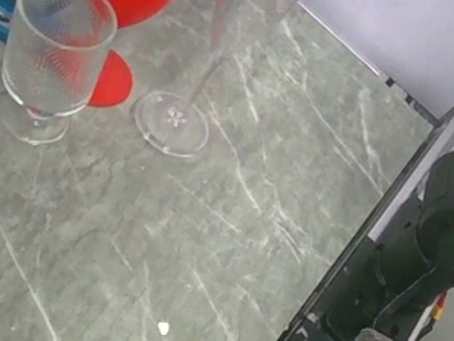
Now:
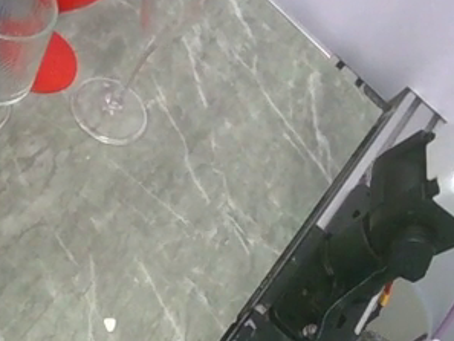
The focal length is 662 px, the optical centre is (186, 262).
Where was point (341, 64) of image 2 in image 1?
[391, 82]
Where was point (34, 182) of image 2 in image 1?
[91, 191]
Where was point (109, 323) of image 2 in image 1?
[163, 327]
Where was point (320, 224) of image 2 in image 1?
[371, 235]
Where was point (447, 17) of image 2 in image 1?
out of view
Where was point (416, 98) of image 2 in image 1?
out of view
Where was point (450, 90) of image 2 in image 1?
out of view
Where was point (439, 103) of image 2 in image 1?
out of view
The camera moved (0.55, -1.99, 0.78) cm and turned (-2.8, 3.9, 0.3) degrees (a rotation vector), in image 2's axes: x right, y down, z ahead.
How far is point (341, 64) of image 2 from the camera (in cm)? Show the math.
In image 1: (391, 82)
Lens distortion: small
Corrected for the turn = (391, 82) rotated by (2.8, -3.9, -0.3) degrees = (344, 49)
Shift in y = 49 - 64 = -15 px
Pixels from centre = 49 - 262 = -213 px
Depth = (focal length * move down - pixels from centre * move ahead) / shift = (662 * (-1.99) - (-213) * 0.78) / (-15) = (-1317.38 - (-166.14)) / (-15) = -1151.24 / (-15) = 76.7 cm
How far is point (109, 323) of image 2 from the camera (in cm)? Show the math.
In image 1: (163, 327)
Lens distortion: small
Corrected for the turn = (163, 327) rotated by (2.8, -3.9, -0.3) degrees = (118, 295)
Shift in y = 295 - 323 = -28 px
Pixels from centre = 295 - 262 = 33 px
Depth = (focal length * move down - pixels from centre * move ahead) / shift = (662 * (-1.99) - 33 * 0.78) / (-28) = (-1317.38 - 25.74) / (-28) = -1343.12 / (-28) = 48.0 cm
